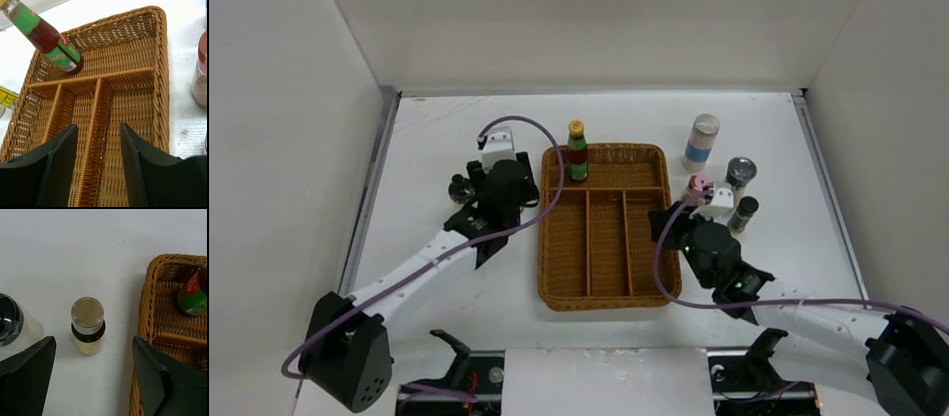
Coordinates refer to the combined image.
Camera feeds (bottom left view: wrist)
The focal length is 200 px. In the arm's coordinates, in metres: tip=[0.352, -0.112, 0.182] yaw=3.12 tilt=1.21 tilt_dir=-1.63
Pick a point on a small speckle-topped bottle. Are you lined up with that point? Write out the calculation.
Small speckle-topped bottle: at (88, 318)
Going straight down, the gripper lands at: (87, 365)
Error right in the image: about -0.004 m
Error up in the image: about 0.023 m
Image right, in the arm's axes = (cos(yaw), sin(yaw)) = (cos(3.12), sin(3.12)) = (-1.000, 0.022)
Image up, in the arm's axes = (-sin(yaw), cos(yaw)) = (-0.022, -1.000)
Move = error right * image right + error up * image up = -0.004 * (-1.000, 0.022) + 0.023 * (-0.022, -1.000) = (0.003, -0.023) m
New position = tip + move = (0.352, -0.112) + (0.003, -0.023) = (0.355, -0.135) m
Distance to move = sqrt(0.003^2 + (-0.023)^2) = 0.023 m
Lined up (within 0.02 m)? 0.023 >= 0.02, so no
